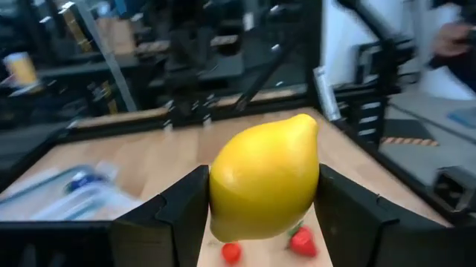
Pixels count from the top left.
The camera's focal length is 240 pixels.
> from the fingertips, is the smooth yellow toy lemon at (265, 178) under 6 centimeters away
Yes
